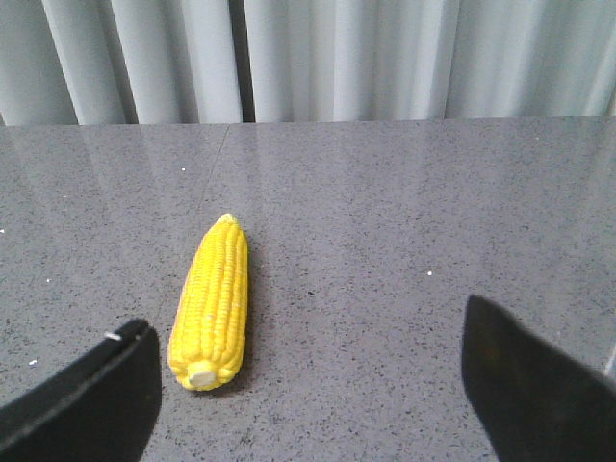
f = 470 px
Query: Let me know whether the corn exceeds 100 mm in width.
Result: No.
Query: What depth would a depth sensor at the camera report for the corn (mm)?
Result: 301
